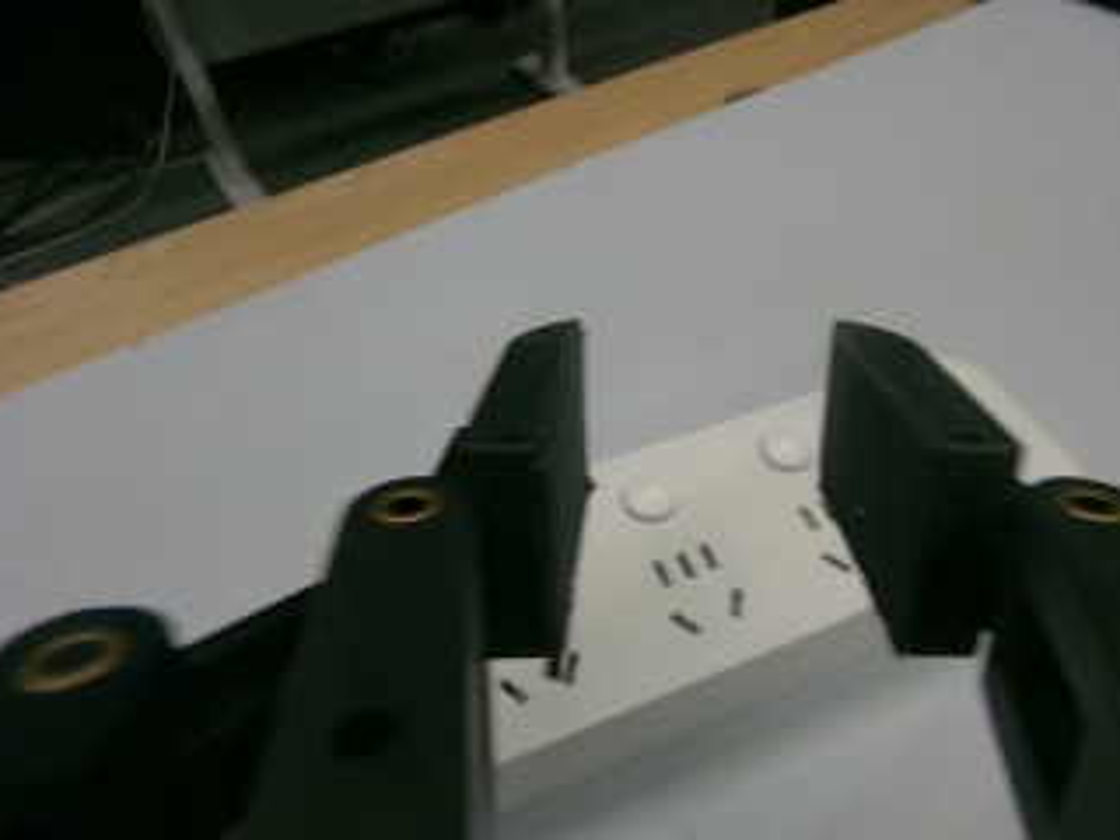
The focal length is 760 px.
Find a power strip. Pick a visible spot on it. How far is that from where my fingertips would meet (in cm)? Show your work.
Where the fingertips would meet: at (722, 433), depth ≈ 11.2 cm
Power strip: at (722, 614), depth ≈ 18.2 cm
Forward = object depth - fingertip depth = 18.2 - 11.2 = 7.0 cm
Right of the fingertips ≈ 0.6 cm
Down from the fingertips ≈ 4.4 cm
Straight-line distance = √(forward² + right² + down²) = √(7.0² + 0.6² + 4.4²) = 8.3 cm
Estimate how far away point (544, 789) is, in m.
0.182
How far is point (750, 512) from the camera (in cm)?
20.1
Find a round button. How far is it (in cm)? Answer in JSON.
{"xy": [652, 498], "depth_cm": 20.1}
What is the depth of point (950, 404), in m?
0.087
